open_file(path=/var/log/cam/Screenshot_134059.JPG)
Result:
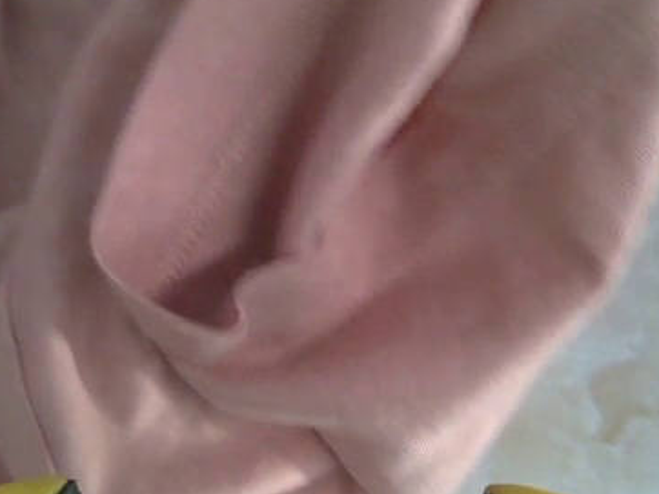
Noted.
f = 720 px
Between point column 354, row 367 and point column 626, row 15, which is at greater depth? point column 354, row 367
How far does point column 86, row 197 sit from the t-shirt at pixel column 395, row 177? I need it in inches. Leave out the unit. 2.6
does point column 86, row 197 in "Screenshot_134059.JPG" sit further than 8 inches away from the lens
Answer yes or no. no
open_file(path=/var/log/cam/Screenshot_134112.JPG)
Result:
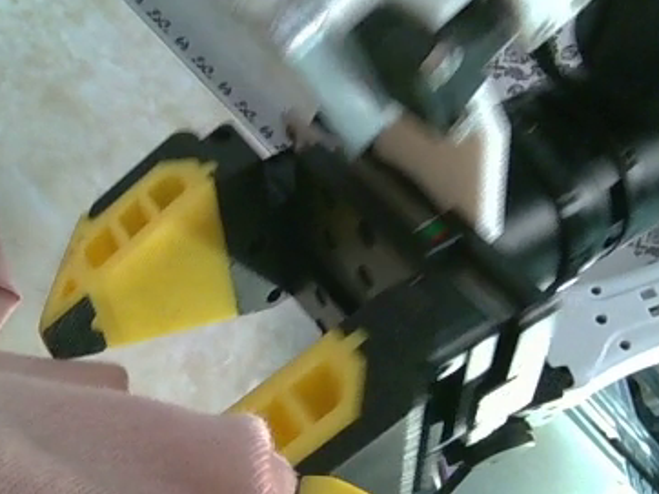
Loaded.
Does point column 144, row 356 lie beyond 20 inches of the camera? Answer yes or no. no
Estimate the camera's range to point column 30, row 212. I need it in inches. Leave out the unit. 15.0
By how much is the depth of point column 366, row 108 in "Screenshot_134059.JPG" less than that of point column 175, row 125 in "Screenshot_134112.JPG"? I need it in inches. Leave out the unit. 16.4
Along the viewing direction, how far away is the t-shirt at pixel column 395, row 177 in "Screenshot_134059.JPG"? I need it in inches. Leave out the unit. 6.1
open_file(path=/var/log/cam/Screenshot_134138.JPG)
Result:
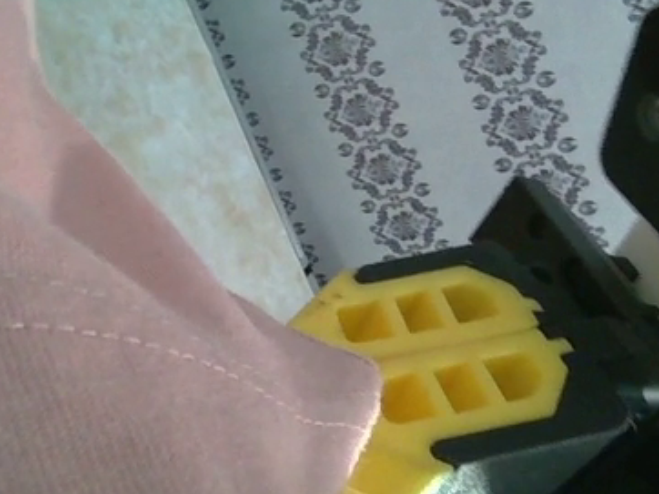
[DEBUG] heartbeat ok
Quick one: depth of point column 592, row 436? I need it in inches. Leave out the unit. 5.2
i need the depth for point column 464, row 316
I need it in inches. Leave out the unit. 6.3
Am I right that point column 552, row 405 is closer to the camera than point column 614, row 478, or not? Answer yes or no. yes
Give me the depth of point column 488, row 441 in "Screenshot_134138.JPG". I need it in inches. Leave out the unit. 5.1
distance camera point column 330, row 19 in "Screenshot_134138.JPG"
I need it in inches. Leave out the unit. 25.5
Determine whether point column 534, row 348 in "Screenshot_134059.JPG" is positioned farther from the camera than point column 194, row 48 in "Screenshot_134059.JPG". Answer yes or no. yes
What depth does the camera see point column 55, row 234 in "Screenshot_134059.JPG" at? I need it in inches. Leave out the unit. 5.7
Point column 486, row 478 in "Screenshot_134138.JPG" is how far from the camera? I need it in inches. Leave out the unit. 5.1
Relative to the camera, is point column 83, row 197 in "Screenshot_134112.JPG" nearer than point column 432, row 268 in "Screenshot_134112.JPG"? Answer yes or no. no
